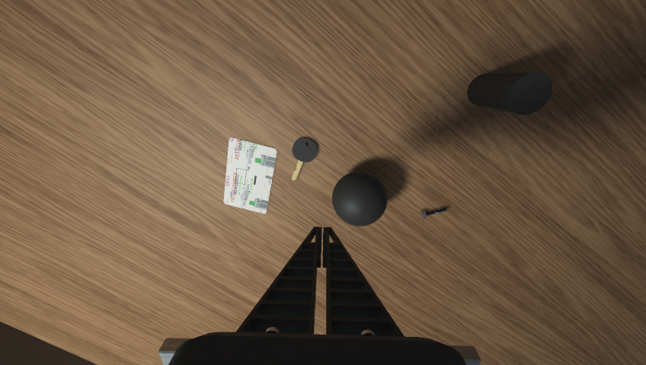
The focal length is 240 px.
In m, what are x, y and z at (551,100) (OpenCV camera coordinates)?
(0.215, -0.077, 0.229)

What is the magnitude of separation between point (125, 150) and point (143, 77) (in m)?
0.091

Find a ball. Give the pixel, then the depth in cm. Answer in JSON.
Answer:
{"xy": [359, 198], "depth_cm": 22.5}

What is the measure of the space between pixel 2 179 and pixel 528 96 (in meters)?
0.575

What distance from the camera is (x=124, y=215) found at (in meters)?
0.321

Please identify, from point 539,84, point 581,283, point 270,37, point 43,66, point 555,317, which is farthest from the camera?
point 555,317

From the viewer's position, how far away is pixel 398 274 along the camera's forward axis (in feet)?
1.069

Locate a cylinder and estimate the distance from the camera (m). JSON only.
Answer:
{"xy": [511, 91], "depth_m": 0.173}

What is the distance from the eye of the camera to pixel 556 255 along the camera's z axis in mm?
296

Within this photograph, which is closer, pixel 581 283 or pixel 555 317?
pixel 581 283

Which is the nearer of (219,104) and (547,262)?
(219,104)

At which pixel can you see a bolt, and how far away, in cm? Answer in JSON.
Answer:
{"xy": [431, 213], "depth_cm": 27.9}

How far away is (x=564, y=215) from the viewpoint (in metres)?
0.274

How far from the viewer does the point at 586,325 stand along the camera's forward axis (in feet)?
1.105

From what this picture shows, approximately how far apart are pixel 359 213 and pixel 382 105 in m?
0.109

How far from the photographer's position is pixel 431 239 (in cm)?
30.0

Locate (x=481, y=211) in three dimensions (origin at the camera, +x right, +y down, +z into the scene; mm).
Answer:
(181, 33, 280)

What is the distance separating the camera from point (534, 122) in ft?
0.780

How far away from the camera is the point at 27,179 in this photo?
30.9cm

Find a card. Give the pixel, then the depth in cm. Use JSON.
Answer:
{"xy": [249, 175], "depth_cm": 28.3}

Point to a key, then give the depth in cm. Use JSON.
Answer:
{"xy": [303, 153], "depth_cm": 26.4}

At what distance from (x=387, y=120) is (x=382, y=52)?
0.063m
